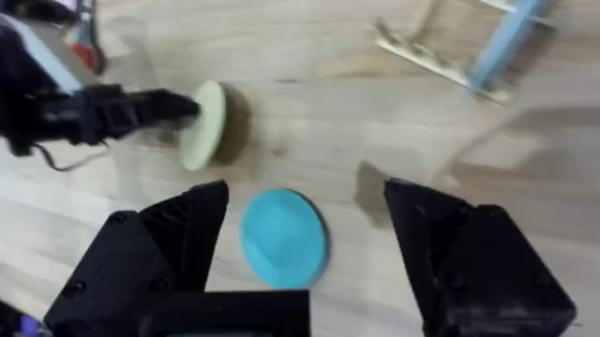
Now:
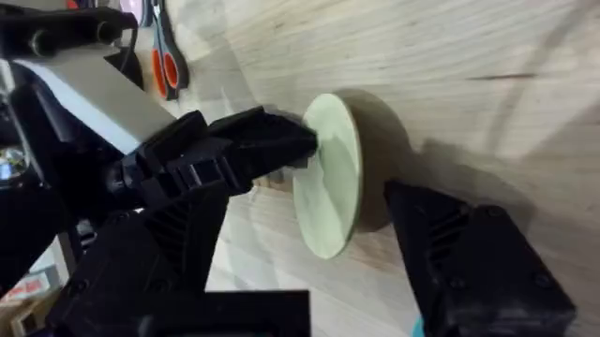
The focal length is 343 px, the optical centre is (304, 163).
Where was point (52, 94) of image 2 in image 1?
[22, 43]
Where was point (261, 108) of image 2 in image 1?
[163, 89]
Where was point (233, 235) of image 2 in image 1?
[120, 191]
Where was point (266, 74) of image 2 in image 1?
[171, 70]
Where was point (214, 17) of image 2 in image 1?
[137, 30]
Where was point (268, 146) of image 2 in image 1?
[170, 103]
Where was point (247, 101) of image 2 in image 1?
[153, 85]
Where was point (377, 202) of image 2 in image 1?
[230, 145]
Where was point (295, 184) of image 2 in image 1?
[184, 136]
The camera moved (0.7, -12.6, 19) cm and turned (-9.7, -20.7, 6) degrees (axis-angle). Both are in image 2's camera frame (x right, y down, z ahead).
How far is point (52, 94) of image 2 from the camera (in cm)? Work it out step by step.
Match in image 1: (22, 43)
Lens distortion: small
With the camera's turn undone = (22, 43) rotated by (9.7, 20.7, -6) degrees = (166, 26)
Parallax in x = 166 - 52 = 114 px
Pixels from centre = 166 - 304 = -138 px
Depth = (focal length * move right - pixels from centre * move ahead) / parallax = (343 * 0.7 - (-138) * 19) / 114 = (240.1 - (-2622)) / 114 = 2862.1 / 114 = 25.1 cm
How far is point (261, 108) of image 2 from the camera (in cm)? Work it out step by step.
Match in image 1: (163, 89)
Lens distortion: small
With the camera's turn undone = (163, 89) rotated by (9.7, 20.7, -6) degrees = (281, 42)
Parallax in y = 42 - 108 = -66 px
Pixels from centre = 42 - 163 = -121 px
Depth = (focal length * move down - pixels from centre * move ahead) / parallax = (343 * (-12.6) - (-121) * 19) / (-66) = (-4321.8 - (-2299)) / (-66) = -2022.8 / (-66) = 30.6 cm
